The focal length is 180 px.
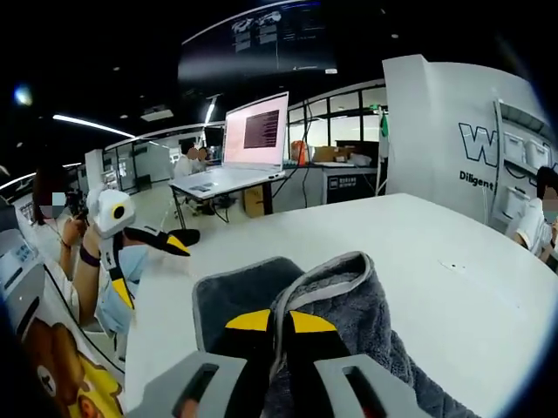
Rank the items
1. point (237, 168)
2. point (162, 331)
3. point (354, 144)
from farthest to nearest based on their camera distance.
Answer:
point (354, 144)
point (237, 168)
point (162, 331)

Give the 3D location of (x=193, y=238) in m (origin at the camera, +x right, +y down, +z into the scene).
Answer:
(-0.212, 0.036, 0.413)

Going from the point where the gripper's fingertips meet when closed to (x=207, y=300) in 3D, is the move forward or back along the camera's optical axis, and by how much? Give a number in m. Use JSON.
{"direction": "forward", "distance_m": 0.083}

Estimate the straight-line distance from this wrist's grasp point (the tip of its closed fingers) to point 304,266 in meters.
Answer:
0.21

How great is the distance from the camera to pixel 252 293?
0.24 meters

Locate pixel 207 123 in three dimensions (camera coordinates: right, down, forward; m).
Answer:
(-2.467, -3.383, 5.196)

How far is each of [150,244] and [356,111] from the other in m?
4.13

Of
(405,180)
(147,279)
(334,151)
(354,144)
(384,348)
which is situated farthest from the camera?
(354,144)

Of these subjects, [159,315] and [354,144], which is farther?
[354,144]

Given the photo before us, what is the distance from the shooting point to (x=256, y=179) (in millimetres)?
460

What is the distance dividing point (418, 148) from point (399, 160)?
1.132 feet

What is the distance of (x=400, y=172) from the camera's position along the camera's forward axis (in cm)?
203.6

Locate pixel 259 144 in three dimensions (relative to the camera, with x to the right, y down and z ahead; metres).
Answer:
(-0.067, -0.243, 0.532)

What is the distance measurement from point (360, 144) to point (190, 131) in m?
5.24

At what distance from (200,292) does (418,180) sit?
2.57 meters

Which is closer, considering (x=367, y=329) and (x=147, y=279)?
(x=367, y=329)

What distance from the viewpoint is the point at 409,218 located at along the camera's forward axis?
1.752 ft

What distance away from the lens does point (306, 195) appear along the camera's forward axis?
6.569ft

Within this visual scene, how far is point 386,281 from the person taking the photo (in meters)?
0.27

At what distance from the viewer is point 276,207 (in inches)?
75.79

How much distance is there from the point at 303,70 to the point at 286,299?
0.54 m

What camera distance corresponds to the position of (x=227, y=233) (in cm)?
46.7

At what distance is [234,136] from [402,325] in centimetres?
71.6

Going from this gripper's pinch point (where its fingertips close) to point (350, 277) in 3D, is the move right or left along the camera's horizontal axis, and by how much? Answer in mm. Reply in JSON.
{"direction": "right", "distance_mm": 47}

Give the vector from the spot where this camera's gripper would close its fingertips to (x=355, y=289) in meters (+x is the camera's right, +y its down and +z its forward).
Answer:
(0.051, 0.000, 0.011)

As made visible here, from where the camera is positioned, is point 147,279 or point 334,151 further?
point 334,151

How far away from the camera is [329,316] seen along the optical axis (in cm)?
13.4
